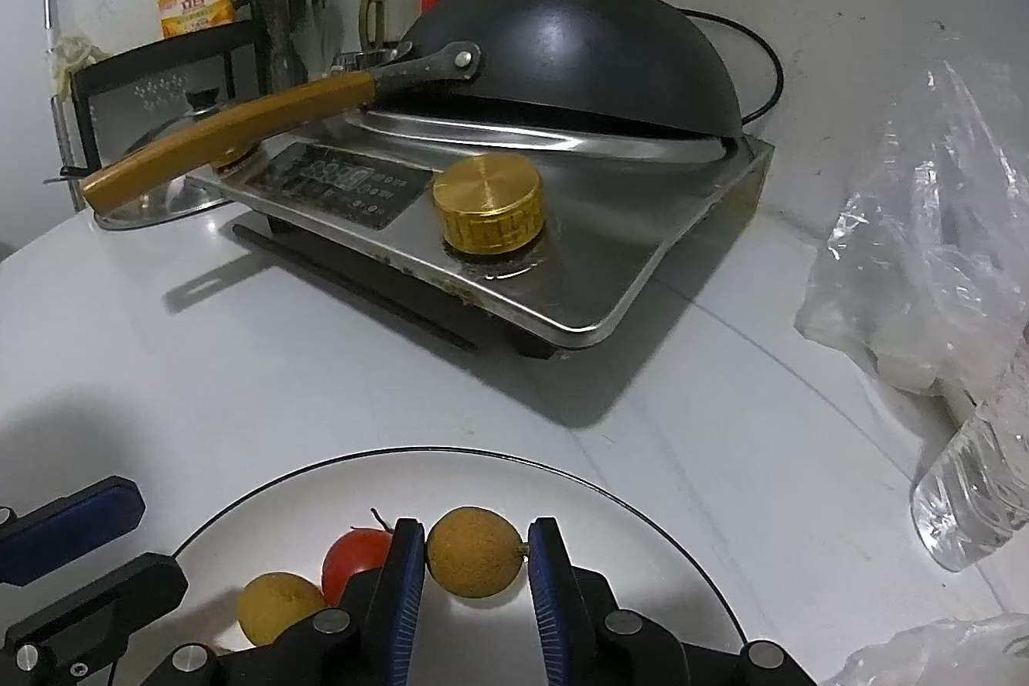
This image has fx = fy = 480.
Verify: width of the small yellow-brown fruit at [475, 551] > 1.3 cm?
yes
Report the depth value at the small yellow-brown fruit at [475, 551]. Tell me briefly.
Maybe 11.4 cm.
What depth does the camera see the red tomato at? Answer in a sentence.
The depth is 12.4 cm.
